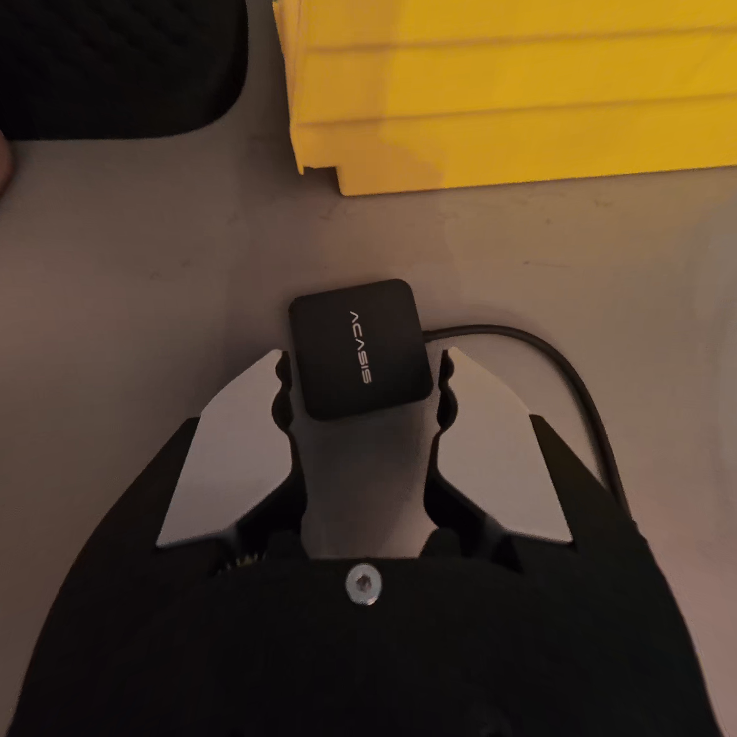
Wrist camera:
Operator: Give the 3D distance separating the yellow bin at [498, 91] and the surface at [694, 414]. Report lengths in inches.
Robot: 7.1 in.
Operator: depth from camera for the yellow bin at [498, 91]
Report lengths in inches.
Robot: 4.5 in.
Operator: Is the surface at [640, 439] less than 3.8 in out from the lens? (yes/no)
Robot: No.
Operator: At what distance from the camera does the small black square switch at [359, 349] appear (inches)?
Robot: 5.8 in.
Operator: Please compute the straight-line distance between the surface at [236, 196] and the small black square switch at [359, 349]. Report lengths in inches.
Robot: 4.3 in.
